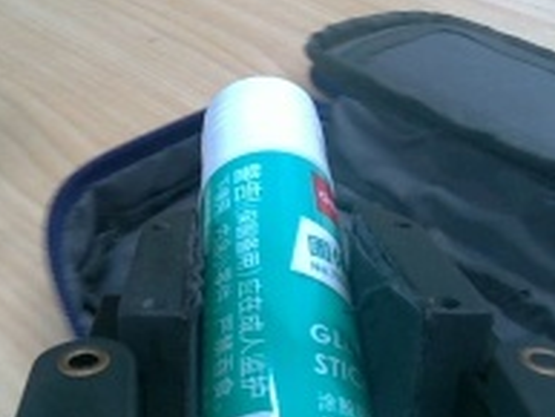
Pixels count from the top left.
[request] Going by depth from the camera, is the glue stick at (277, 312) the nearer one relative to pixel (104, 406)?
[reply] no
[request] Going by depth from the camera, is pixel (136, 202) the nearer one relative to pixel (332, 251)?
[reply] no
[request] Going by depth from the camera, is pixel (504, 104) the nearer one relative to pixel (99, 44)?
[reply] yes
